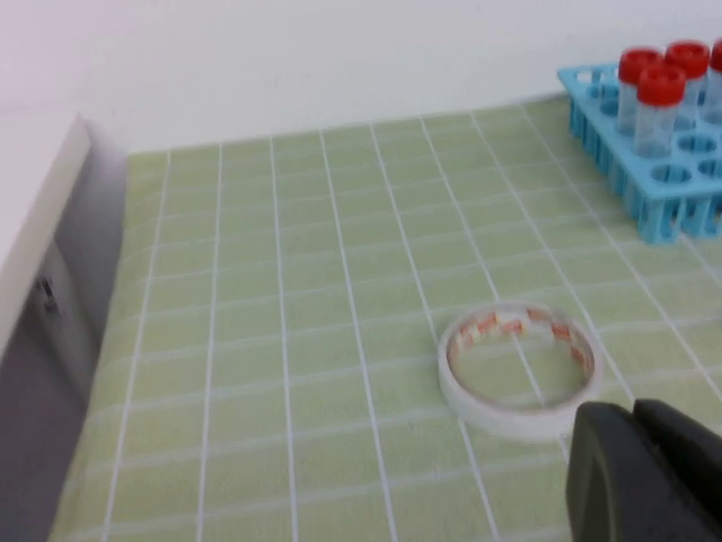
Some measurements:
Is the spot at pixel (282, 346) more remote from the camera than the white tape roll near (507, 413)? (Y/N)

Y

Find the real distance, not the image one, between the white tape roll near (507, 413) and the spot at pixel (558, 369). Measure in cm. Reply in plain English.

The distance of the white tape roll near (507, 413) from the spot at pixel (558, 369) is about 6.8 cm.

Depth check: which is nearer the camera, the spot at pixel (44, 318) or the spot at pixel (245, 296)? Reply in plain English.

The spot at pixel (44, 318) and the spot at pixel (245, 296) differ in depth, and the closer of them is the spot at pixel (245, 296).

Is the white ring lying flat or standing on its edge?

The white ring is lying flat on the surface.

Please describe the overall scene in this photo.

A green surface marked with a grid of pale lines holds a white ring resembling a roll of tape. In the upper right, a light blue rack holds several clear tubes with red caps. Part of a dark gripper is visible in the lower right corner.

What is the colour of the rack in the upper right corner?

Light blue

